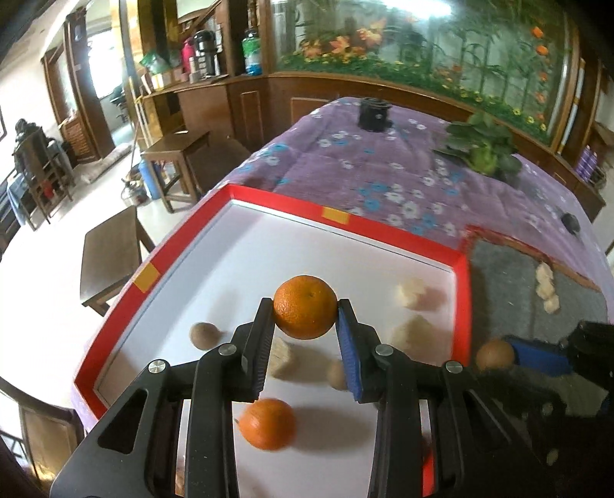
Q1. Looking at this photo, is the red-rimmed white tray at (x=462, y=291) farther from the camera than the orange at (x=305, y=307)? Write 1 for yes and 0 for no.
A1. 1

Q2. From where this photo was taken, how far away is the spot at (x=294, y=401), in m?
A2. Roughly 0.134 m.

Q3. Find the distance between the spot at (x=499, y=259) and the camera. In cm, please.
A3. Roughly 20.4 cm.

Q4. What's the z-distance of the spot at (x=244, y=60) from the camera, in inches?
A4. Roughly 42.0 in.

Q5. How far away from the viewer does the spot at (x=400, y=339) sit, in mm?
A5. Roughly 143 mm.

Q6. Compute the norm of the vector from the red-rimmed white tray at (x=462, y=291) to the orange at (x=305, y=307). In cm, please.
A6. Roughly 15.0 cm.

